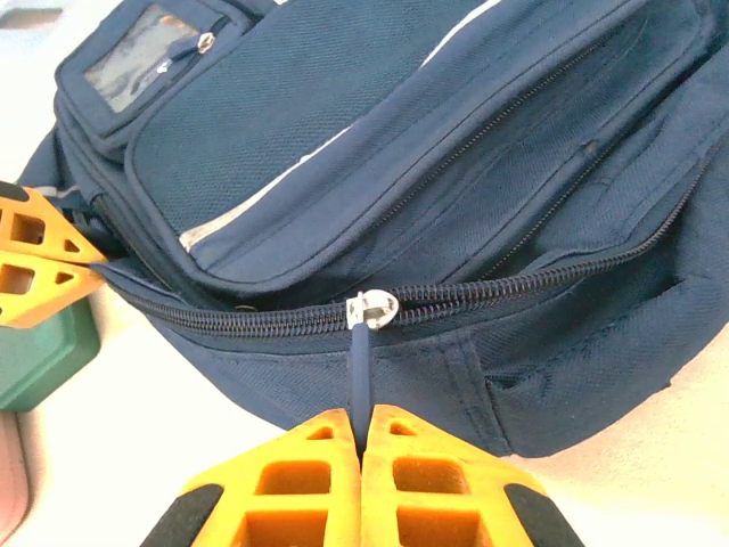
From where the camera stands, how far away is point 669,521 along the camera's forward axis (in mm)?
154

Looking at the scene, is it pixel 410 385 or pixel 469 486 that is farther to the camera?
pixel 410 385

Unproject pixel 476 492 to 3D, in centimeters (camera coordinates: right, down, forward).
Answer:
(1.5, 3.1, 6.2)

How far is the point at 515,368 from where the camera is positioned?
0.148 metres

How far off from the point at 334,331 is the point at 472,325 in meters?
0.042

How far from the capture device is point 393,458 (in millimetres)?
71

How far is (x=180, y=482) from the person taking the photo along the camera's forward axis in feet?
0.742

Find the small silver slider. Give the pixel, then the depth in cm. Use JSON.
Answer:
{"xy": [373, 309], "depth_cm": 10.6}

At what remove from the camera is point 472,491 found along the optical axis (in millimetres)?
63

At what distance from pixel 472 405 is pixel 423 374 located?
0.071ft

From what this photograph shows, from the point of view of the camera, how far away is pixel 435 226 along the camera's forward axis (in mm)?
150

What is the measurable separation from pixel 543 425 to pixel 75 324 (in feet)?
0.932

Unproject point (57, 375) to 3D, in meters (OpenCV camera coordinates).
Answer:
(-0.196, 0.065, 0.279)

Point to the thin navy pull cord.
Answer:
[361, 365]

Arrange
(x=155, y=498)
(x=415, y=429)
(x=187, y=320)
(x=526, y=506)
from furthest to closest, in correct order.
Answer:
1. (x=155, y=498)
2. (x=187, y=320)
3. (x=415, y=429)
4. (x=526, y=506)

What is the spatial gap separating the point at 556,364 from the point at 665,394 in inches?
2.28

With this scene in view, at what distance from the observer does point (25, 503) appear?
0.827ft

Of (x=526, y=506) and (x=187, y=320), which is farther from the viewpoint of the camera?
(x=187, y=320)

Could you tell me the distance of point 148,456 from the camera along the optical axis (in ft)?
0.787
